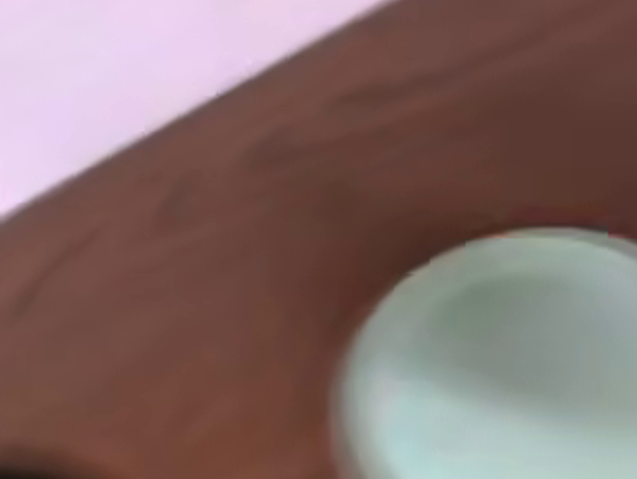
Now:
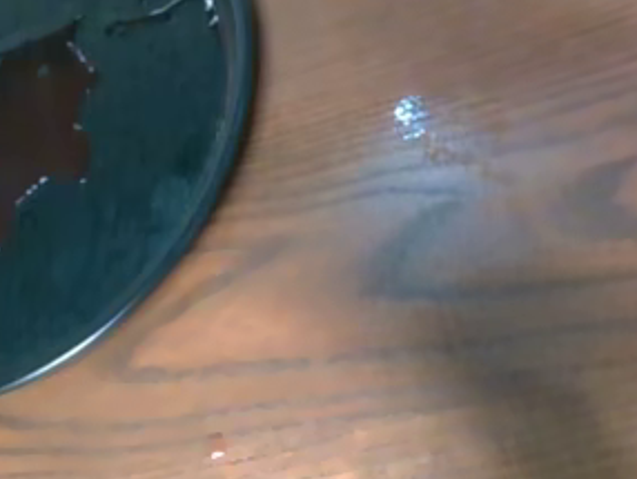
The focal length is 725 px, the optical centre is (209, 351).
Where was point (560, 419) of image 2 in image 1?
out of view
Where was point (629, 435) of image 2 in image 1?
out of view
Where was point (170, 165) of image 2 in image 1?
out of view
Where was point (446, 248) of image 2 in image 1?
out of view
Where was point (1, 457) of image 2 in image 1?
out of view
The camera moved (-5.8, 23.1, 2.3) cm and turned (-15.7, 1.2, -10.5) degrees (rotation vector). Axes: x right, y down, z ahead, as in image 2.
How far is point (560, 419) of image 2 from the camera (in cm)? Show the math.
In image 1: out of view, so can't triangulate
Depth ~ 29.6 cm
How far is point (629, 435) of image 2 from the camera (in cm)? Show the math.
In image 1: out of view, so can't triangulate
Depth ~ 28.7 cm
